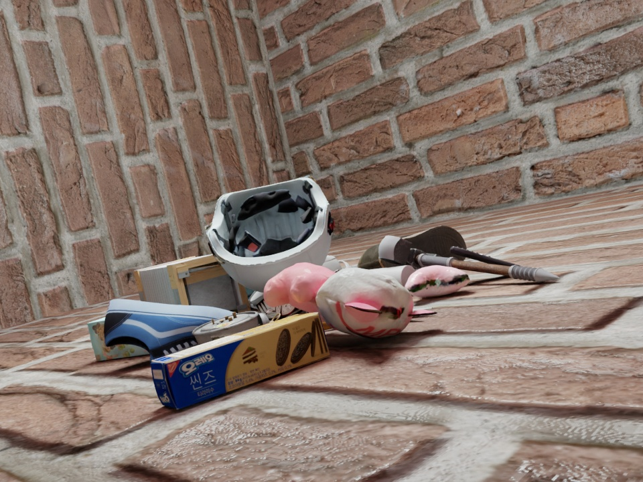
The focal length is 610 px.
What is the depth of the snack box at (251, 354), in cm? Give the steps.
Edges: (154, 386), (324, 332)
Real size across the view ≈ 21.1 cm
Apparent size = sqrt((324 - 154)^2 + (386 - 332)^2) = 178 px
Distance from the camera = focal length * real size / apparent size = 610 * 21.1 / 178 = 72.3 cm
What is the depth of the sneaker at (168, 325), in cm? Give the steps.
Edges: (108, 304), (231, 315)
Real size across the view ≈ 20.2 cm
Apparent size = sqrt((231 - 108)^2 + (315 - 304)^2) = 123 px
Distance from the camera = focal length * real size / apparent size = 610 * 20.2 / 123 = 100.2 cm
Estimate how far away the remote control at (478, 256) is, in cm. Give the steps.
Edges: (450, 247), (513, 265)
Real size across the view ≈ 11.1 cm
Apparent size = sqrt((513 - 450)^2 + (265 - 247)^2) = 66 px
Distance from the camera = focal length * real size / apparent size = 610 * 11.1 / 66 = 102.6 cm
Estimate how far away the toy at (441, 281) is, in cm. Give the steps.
Edges: (404, 284), (469, 277)
Real size across the view ≈ 10.5 cm
Apparent size = sqrt((469 - 404)^2 + (284 - 277)^2) = 65 px
Distance from the camera = focal length * real size / apparent size = 610 * 10.5 / 65 = 98.5 cm
